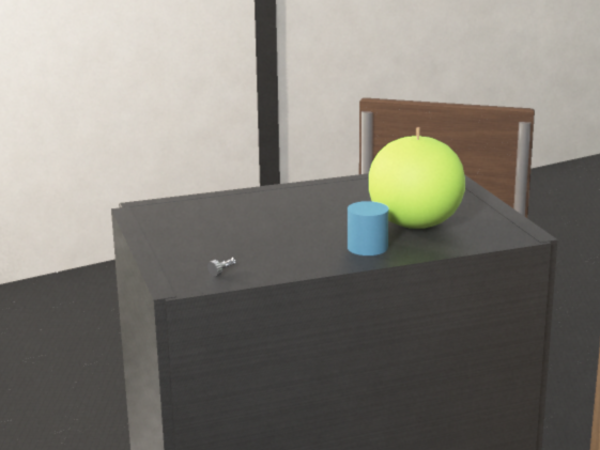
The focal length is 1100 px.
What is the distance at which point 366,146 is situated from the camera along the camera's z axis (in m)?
2.67

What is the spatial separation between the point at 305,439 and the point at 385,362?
0.290 ft

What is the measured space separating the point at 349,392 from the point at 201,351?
0.429 feet

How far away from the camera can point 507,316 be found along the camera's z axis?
895 mm

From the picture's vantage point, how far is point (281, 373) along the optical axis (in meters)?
0.85

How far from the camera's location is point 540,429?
0.95 m

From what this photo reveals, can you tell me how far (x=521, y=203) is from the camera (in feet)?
8.58

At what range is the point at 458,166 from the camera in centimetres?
89.2

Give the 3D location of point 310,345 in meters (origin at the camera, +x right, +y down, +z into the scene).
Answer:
(0.008, 0.093, 0.846)

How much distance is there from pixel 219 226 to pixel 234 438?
182 mm

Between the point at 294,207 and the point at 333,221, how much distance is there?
1.88 inches

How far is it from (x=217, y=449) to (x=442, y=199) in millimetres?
265

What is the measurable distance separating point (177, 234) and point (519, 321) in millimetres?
292

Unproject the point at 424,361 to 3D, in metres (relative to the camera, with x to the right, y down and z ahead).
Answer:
(0.100, 0.111, 0.885)

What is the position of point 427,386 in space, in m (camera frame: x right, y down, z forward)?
(0.104, 0.132, 0.894)

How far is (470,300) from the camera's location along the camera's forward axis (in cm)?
87.8

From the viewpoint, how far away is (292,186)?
101.9cm

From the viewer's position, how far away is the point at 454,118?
102.25 inches
